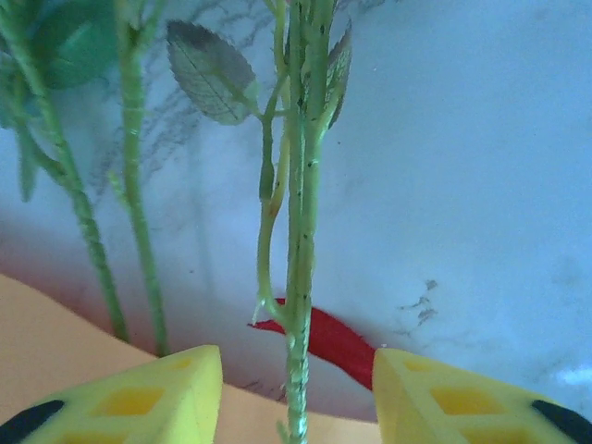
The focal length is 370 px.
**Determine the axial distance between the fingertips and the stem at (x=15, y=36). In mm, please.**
approx. 65 mm

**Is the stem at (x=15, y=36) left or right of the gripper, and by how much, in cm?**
9.5 cm to the left

